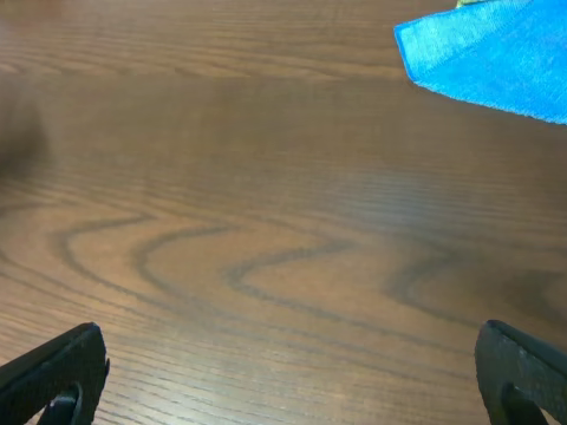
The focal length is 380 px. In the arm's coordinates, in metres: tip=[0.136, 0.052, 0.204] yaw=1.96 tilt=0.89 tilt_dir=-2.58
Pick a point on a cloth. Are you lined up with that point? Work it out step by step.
Cloth: at (556, 60)
Going straight down, the gripper lands at: (343, 380)
Gap right in the picture ≈ 0.204 m
Gap up in the picture ≈ 0.257 m
Picture right, in the arm's axes = (cos(yaw), sin(yaw)) = (cos(1.96), sin(1.96)) = (-0.379, 0.925)
Picture up, in the arm's axes = (-sin(yaw), cos(yaw)) = (-0.925, -0.379)
Move = gap right × picture right + gap up × picture up = 0.204 × (-0.379, 0.925) + 0.257 × (-0.925, -0.379) = (-0.315, 0.091) m
New position = tip + move = (0.136, 0.052) + (-0.315, 0.091) = (-0.179, 0.143) m
Length of the move = √((-0.315)² + 0.091²) = 0.328 m
Lined up (within 0.02 m)? 0.328 ≥ 0.02, so no
